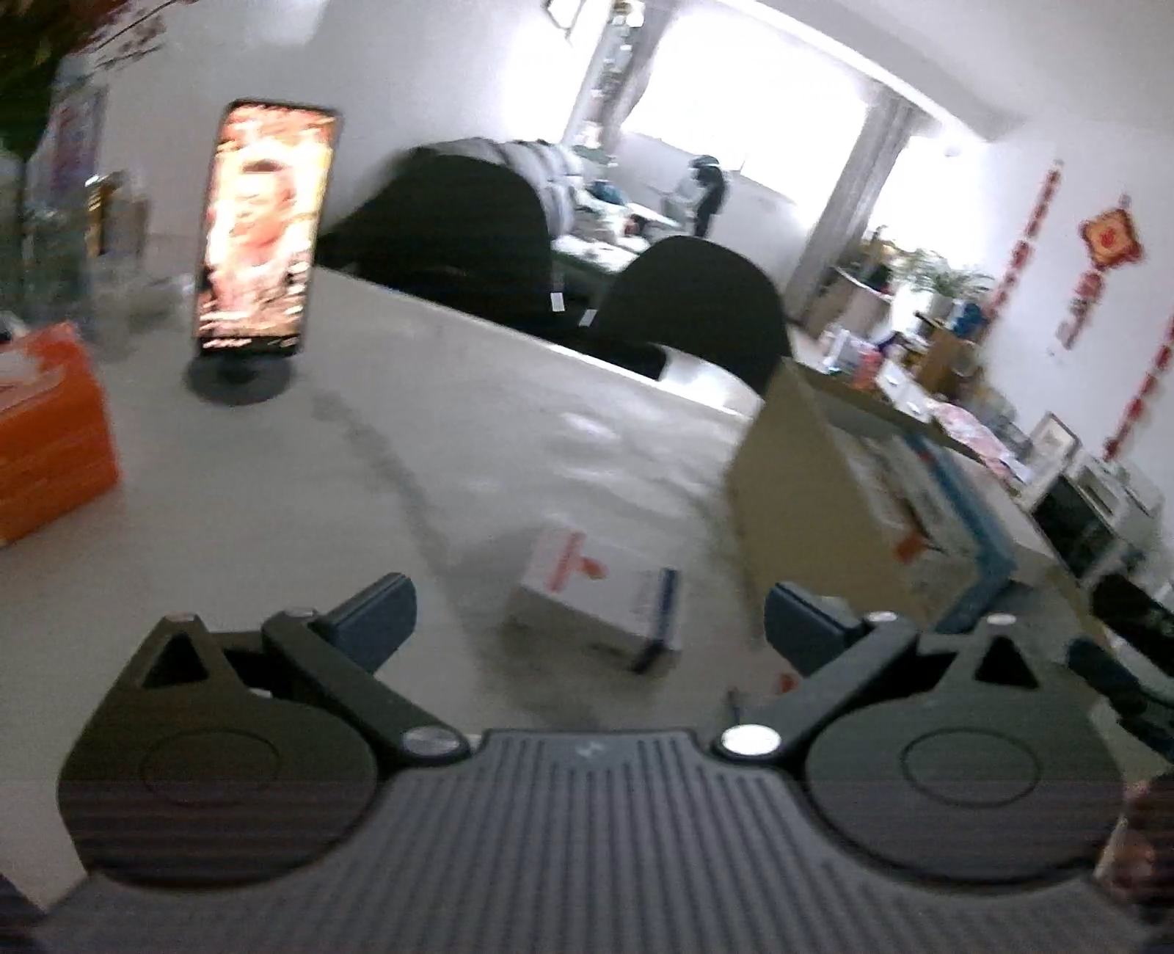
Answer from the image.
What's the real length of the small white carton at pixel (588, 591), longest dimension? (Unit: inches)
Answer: Maybe 3 inches.
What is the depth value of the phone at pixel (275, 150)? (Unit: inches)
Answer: Close to 10 inches.
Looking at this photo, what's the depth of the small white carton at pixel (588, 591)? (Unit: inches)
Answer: Approximately 10 inches.
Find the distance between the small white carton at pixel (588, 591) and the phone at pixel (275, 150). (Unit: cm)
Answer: approx 31 centimeters
